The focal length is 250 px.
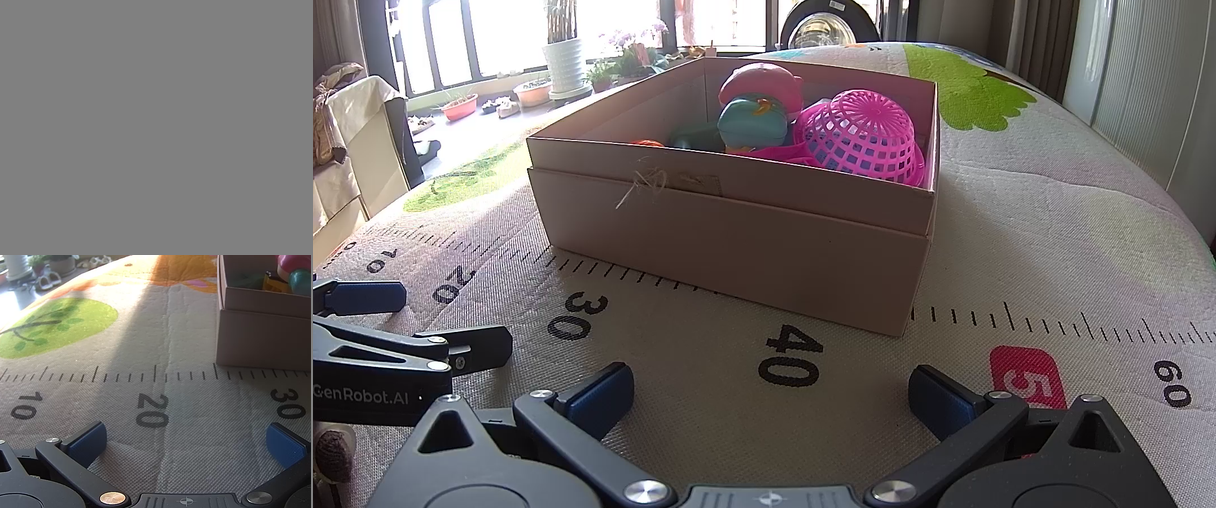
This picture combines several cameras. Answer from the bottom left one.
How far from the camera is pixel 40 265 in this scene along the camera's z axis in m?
1.995

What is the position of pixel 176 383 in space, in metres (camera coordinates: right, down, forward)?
(0.015, 0.001, 0.175)

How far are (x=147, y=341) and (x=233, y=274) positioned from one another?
0.524ft

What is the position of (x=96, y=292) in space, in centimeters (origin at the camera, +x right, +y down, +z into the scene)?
(-8.1, -11.5, 30.6)

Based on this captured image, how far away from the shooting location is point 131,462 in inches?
5.04

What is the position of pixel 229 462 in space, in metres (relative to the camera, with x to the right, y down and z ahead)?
(0.039, 0.045, 0.124)

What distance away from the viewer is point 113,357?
0.202 metres

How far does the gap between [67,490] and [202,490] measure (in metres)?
0.072

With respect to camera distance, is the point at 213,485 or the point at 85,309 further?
the point at 85,309

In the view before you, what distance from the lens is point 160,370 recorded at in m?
0.186

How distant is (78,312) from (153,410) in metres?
0.175

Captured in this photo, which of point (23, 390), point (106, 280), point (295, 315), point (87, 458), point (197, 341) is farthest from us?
point (106, 280)

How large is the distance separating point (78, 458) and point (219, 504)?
0.065 m

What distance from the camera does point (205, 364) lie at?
189 mm

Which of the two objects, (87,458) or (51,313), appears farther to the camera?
(51,313)

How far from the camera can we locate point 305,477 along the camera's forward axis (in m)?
0.064

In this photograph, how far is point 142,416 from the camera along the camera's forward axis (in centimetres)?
15.3

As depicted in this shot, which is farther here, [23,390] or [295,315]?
[23,390]

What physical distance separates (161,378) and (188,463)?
7.2 centimetres

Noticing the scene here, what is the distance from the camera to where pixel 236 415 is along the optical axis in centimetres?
14.9

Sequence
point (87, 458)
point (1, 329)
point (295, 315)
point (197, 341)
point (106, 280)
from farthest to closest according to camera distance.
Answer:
point (106, 280), point (1, 329), point (197, 341), point (295, 315), point (87, 458)

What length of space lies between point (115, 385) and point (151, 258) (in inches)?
11.66

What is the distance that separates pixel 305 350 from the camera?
16.0 cm
